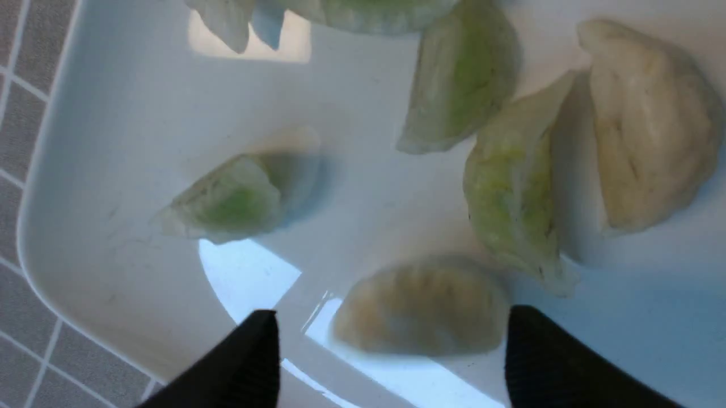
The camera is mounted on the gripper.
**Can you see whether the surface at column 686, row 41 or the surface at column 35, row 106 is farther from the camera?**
The surface at column 35, row 106.

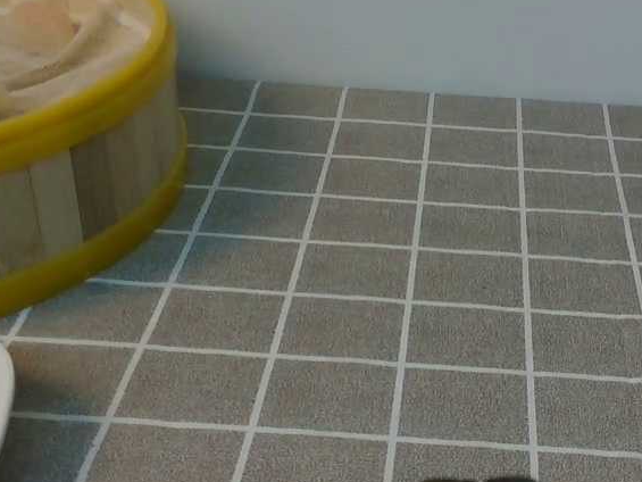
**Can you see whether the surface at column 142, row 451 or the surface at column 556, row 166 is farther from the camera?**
The surface at column 556, row 166.

